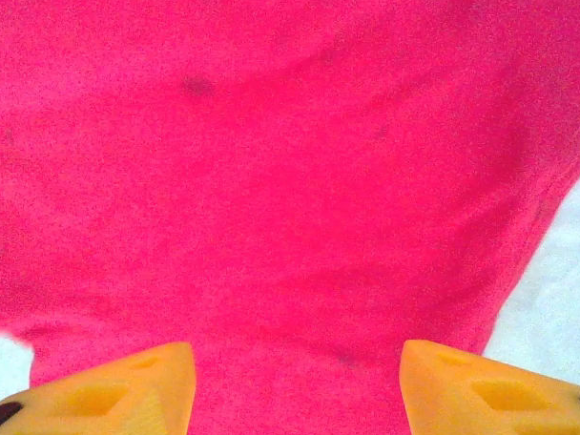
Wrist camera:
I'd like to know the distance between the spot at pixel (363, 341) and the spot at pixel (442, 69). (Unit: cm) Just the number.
12.1

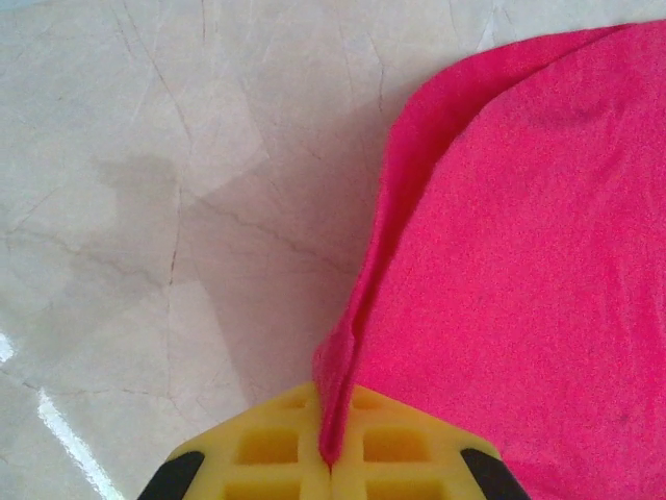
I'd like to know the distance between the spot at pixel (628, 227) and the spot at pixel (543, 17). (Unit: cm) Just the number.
17.1

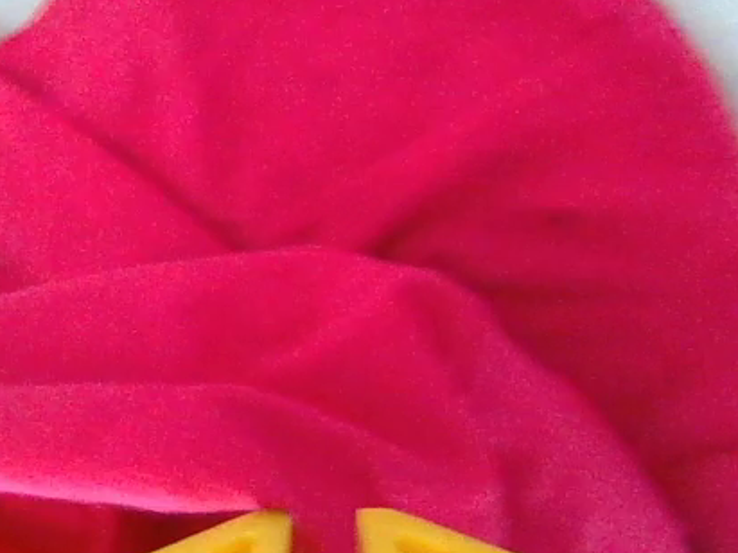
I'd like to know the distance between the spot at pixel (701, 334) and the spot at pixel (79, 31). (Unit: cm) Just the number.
23.2

